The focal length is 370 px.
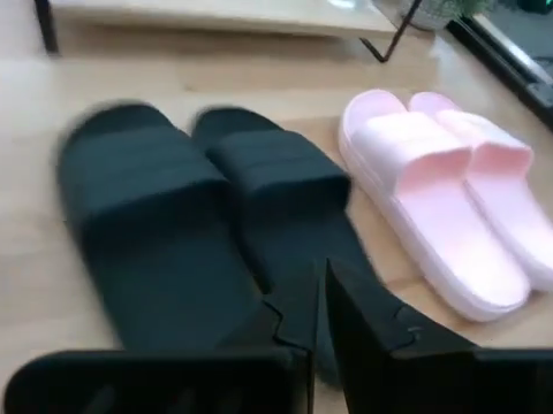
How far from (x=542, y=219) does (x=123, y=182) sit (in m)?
0.384

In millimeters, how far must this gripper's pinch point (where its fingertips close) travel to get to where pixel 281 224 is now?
161

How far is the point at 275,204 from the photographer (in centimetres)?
25.5

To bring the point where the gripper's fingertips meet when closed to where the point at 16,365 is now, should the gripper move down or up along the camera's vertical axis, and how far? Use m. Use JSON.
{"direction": "down", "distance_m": 0.062}

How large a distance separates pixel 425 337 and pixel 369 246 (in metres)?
0.259

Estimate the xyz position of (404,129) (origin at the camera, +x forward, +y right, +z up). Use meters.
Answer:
(0.338, 0.118, 0.071)

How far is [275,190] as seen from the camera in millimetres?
244

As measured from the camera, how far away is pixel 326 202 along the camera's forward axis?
0.932ft

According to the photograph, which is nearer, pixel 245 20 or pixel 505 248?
pixel 505 248

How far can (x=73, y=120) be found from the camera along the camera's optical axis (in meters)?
0.303

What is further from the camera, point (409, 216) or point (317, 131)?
point (317, 131)

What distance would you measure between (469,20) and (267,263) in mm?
662

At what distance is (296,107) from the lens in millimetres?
401

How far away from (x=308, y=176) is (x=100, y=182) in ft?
0.416

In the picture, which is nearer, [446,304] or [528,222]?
[446,304]

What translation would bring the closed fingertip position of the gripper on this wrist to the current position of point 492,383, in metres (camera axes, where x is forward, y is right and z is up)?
(-0.074, 0.007, 0.003)

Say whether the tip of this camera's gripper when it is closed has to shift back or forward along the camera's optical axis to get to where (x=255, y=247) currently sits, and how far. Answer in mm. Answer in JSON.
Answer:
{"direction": "forward", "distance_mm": 144}

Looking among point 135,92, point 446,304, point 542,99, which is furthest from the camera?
point 542,99

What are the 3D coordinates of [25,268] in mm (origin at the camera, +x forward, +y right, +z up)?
(225, -149, -37)

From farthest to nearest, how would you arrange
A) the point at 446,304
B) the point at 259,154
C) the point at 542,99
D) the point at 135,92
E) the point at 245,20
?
1. the point at 542,99
2. the point at 245,20
3. the point at 135,92
4. the point at 446,304
5. the point at 259,154

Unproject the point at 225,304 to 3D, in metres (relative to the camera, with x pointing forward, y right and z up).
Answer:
(0.222, -0.030, -0.058)

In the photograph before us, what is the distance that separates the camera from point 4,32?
1.115ft

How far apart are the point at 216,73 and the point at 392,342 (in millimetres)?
383

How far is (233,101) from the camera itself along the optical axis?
0.376m

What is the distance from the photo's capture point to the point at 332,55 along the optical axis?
49.3 centimetres

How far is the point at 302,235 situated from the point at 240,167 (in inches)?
2.66

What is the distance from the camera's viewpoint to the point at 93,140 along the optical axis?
23.5 centimetres
